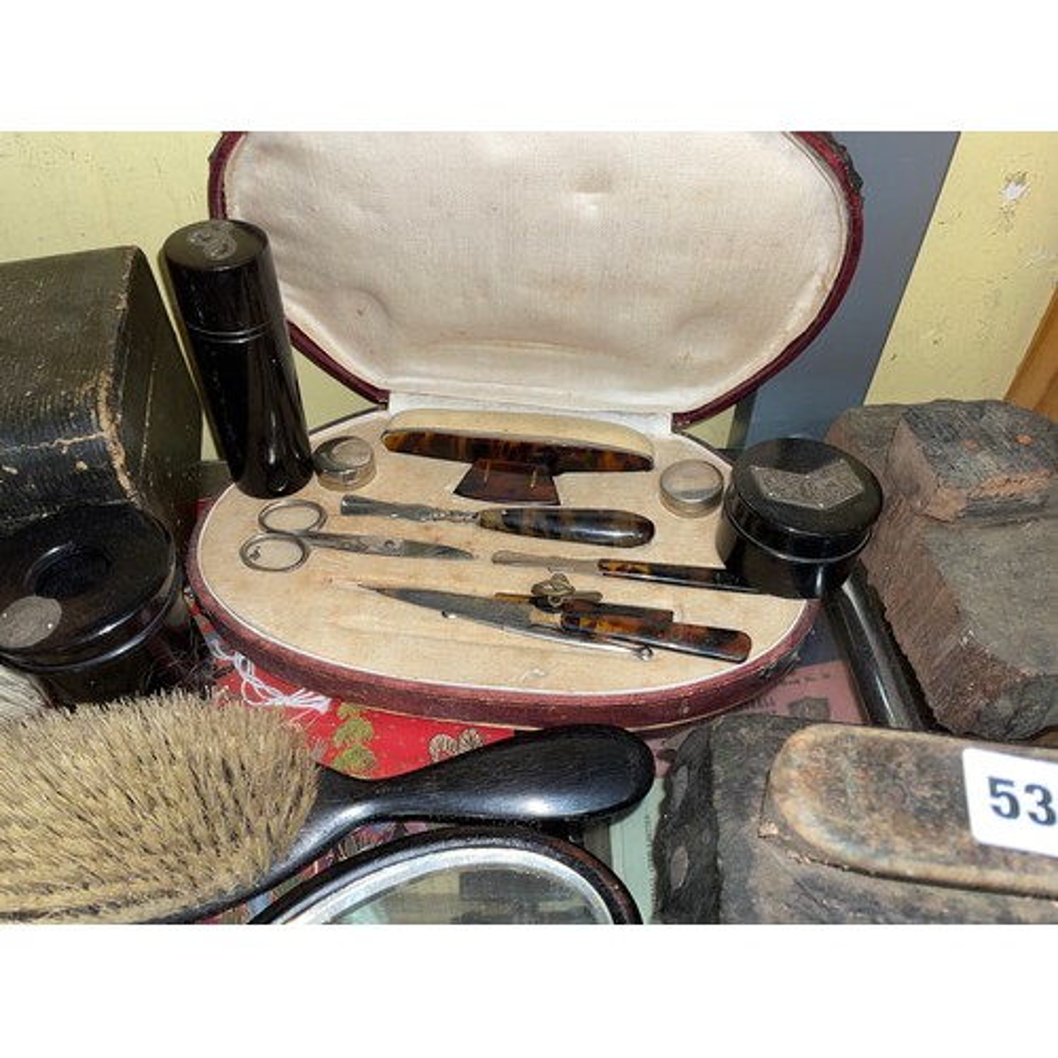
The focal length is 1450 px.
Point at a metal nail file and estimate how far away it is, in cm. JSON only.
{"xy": [576, 623], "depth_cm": 53.0}
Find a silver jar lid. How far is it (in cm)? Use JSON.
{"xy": [343, 464], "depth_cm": 58.0}
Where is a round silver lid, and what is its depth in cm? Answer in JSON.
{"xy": [690, 487], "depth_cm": 57.2}
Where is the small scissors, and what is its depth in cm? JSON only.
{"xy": [307, 536], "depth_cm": 56.5}
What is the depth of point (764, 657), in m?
0.525
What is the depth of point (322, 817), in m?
0.476
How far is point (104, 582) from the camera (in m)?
0.477
